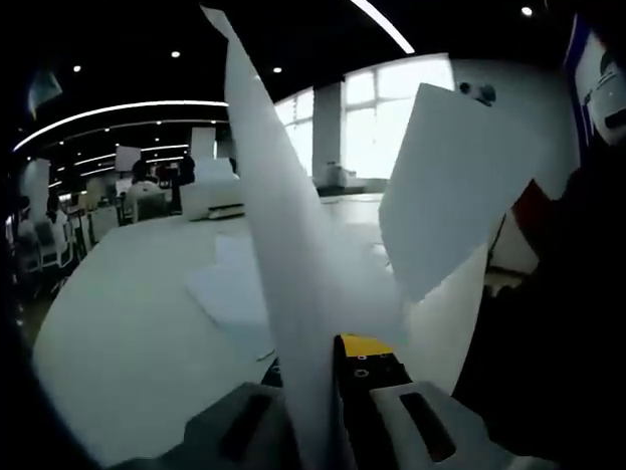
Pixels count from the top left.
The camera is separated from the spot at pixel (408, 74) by 196.3cm.
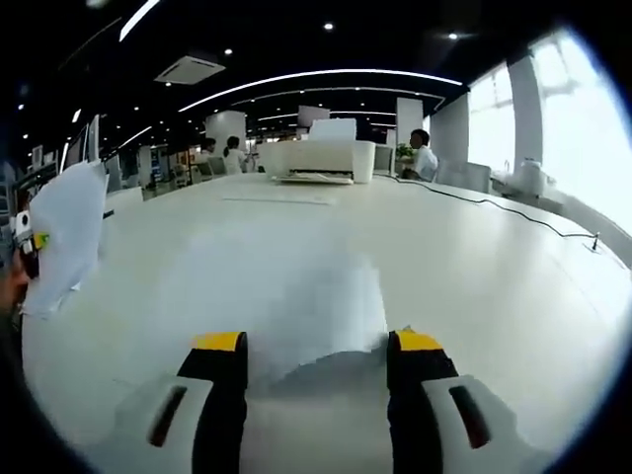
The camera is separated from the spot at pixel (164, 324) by 11.4cm.
